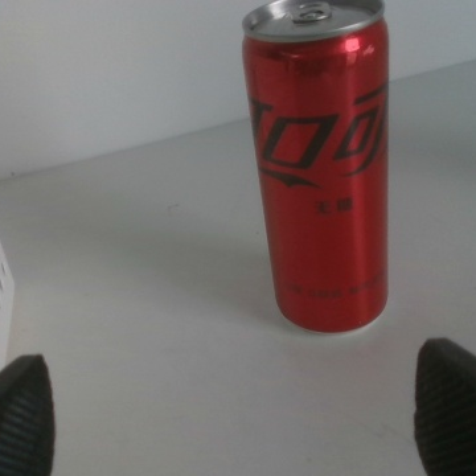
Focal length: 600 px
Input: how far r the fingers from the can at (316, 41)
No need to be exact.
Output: 133 mm
